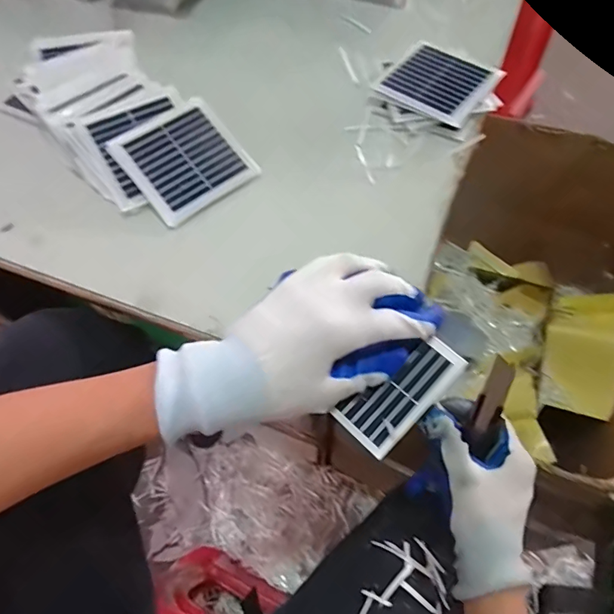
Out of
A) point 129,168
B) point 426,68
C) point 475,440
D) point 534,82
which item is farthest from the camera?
point 534,82

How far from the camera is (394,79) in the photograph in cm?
44.7

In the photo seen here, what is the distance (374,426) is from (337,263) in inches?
4.27

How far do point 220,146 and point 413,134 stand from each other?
177 millimetres

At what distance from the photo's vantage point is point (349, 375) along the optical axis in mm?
289

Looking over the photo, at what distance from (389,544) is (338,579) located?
0.062m

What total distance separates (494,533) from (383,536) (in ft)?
0.683

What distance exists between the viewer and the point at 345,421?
0.300m

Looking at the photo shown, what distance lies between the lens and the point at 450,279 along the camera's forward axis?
88.5 centimetres

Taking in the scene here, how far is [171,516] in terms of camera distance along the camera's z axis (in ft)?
3.247

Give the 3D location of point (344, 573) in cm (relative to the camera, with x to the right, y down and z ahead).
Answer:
(3.8, 26.7, 46.2)

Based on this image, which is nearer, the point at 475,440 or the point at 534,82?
the point at 475,440

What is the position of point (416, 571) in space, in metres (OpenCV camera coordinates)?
(0.107, 0.259, 0.450)

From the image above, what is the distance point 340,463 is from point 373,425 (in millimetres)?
723

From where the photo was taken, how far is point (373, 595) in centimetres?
43.5

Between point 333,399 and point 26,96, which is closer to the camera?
point 333,399

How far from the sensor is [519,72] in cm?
124.6

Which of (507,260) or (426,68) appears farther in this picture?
(507,260)

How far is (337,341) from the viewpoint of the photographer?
0.882 feet

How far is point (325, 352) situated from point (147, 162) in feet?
0.827

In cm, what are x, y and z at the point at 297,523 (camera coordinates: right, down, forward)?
(-1.8, 41.7, 88.6)

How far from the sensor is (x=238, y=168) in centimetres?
40.6

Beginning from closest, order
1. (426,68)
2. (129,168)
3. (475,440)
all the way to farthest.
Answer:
(475,440) → (129,168) → (426,68)
